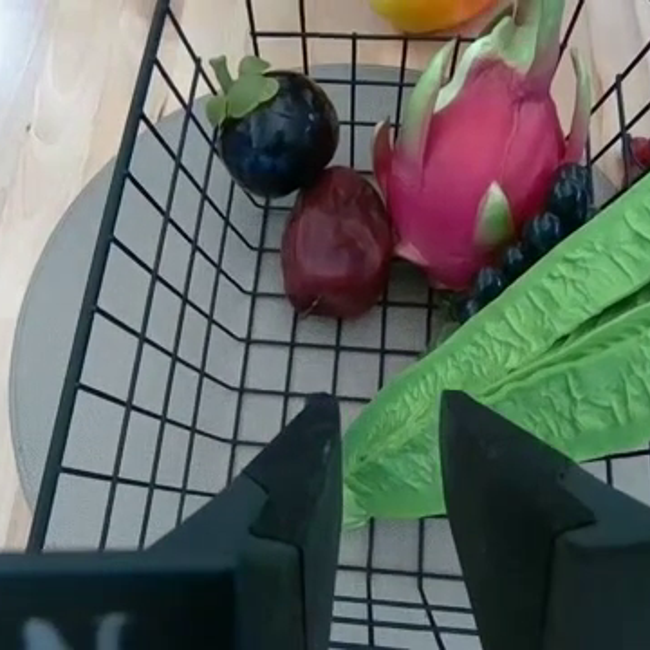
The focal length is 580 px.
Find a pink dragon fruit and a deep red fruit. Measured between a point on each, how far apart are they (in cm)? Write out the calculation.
Pink dragon fruit: pixel (486, 154), depth ≈ 25.0 cm
Deep red fruit: pixel (338, 239), depth ≈ 29.1 cm
Gap in the image plane ≈ 7.0 cm
Depth gap = 29.1 − 25.0 = 4.1 cm
Total distance = √(gap in the image plane² + depth gap²) = √(7.0² + 4.1²) = 8.1 cm
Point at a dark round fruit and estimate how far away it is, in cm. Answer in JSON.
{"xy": [275, 132], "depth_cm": 27.9}
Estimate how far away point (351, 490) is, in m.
0.26
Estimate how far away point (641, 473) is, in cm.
29.9
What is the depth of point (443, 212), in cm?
26.5
